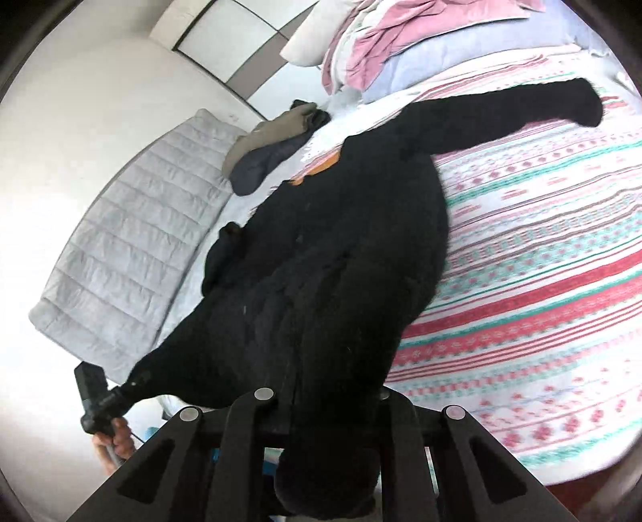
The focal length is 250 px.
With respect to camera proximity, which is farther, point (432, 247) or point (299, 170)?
point (299, 170)

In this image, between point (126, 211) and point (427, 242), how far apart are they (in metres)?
1.159

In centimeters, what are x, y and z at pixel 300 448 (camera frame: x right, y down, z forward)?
(-0.6, 5.7, 6.6)

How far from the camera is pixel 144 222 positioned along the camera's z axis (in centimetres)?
87.3

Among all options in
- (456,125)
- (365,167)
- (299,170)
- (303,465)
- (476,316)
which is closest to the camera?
(303,465)

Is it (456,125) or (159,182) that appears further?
(159,182)

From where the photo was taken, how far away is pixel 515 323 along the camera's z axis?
157 mm

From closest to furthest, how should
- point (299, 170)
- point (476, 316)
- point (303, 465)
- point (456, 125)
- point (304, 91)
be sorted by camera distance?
point (303, 465) → point (476, 316) → point (456, 125) → point (299, 170) → point (304, 91)

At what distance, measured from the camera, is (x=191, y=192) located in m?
1.079

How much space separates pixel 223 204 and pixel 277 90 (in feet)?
4.254

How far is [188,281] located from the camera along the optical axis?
0.929m

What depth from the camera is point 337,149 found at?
0.622 m

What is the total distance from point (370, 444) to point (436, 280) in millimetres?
194

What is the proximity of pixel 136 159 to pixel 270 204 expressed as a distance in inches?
38.00

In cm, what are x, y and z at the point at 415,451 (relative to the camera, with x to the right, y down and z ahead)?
(2.7, 4.9, 5.1)

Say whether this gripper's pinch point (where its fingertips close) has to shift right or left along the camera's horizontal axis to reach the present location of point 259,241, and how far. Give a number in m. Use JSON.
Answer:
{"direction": "left", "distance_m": 0.135}

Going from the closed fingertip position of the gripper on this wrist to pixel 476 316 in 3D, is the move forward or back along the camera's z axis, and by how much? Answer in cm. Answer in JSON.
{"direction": "forward", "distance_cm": 5.7}

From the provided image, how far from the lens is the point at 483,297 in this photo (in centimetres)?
19.0

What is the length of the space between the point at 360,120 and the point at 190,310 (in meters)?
0.802

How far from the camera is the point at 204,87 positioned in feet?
4.759

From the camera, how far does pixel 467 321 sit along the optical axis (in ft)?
0.625

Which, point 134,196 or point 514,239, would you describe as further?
point 134,196

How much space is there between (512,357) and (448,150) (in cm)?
31.3

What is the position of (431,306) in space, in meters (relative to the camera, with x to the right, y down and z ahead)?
(0.111, 0.031, 0.225)

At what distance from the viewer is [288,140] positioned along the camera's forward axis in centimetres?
94.3

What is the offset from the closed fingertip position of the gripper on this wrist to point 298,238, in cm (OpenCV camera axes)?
(-3.6, -9.9, 29.4)

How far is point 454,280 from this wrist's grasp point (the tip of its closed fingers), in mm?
164
